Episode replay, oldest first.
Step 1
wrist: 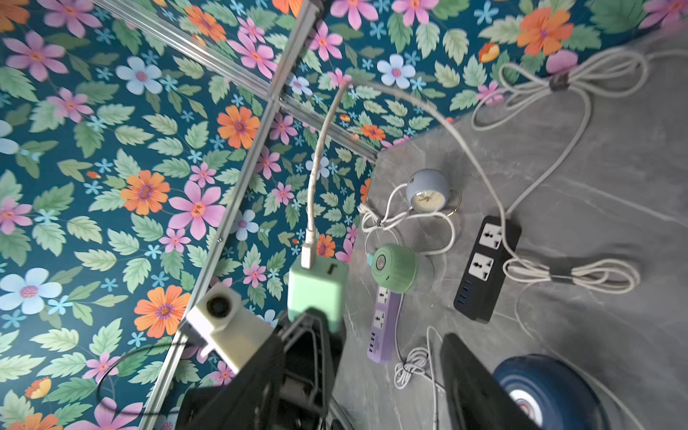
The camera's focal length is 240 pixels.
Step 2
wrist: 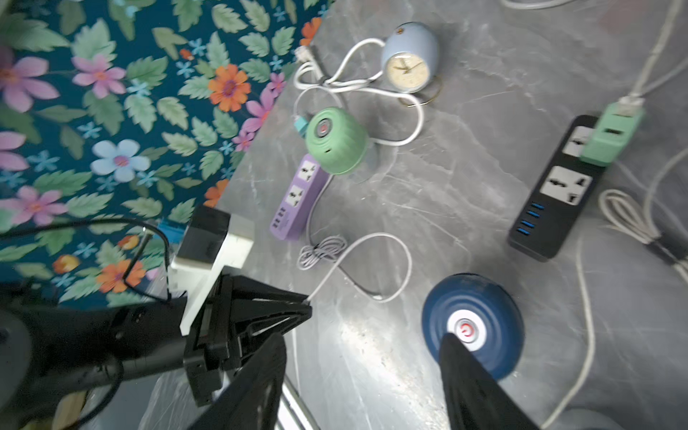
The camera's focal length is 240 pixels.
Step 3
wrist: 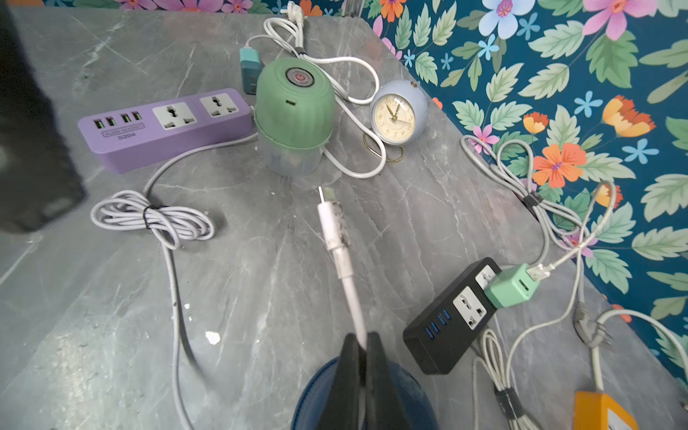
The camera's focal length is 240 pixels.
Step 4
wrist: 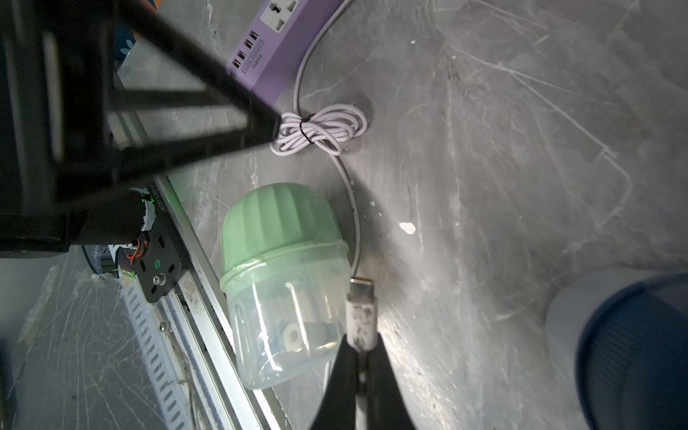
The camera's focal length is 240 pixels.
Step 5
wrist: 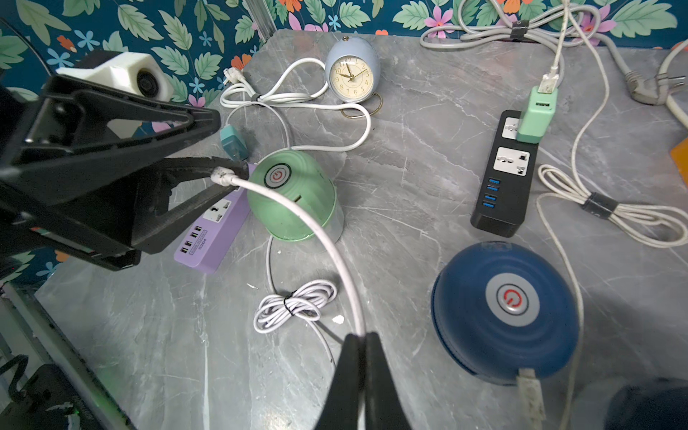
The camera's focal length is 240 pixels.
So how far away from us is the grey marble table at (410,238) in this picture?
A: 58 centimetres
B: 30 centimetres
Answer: B
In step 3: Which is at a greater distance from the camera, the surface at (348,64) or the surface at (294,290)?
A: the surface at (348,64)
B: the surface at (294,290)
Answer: A
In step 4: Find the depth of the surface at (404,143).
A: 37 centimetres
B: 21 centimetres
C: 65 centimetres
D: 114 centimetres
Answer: B
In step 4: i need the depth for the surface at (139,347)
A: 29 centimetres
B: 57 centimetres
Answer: A
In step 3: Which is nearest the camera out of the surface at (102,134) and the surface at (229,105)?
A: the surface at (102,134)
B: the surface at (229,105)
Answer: A
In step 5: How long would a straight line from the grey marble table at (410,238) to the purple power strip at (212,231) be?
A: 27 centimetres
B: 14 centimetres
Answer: A
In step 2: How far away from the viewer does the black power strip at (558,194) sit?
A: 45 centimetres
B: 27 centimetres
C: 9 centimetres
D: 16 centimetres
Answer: B
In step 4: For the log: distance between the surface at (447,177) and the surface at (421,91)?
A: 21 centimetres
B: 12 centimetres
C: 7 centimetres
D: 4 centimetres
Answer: C
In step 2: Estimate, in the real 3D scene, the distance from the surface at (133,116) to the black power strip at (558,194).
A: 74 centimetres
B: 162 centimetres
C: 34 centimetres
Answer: A
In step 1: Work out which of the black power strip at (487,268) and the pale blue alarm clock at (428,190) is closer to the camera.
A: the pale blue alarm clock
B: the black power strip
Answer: B
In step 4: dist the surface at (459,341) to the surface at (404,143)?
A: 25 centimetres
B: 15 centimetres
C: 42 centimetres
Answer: B
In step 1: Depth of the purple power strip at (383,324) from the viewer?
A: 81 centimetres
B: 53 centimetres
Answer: B
